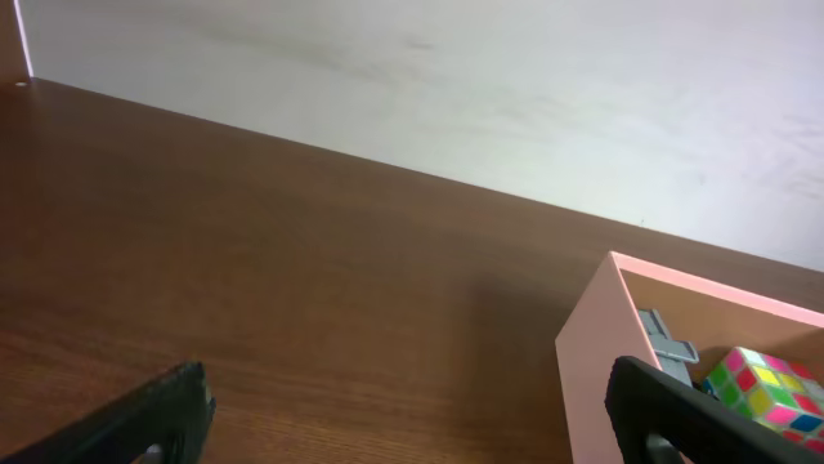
State the distance between the gripper fingertips and the cube. Use cm. Digits only.
=> 31.6
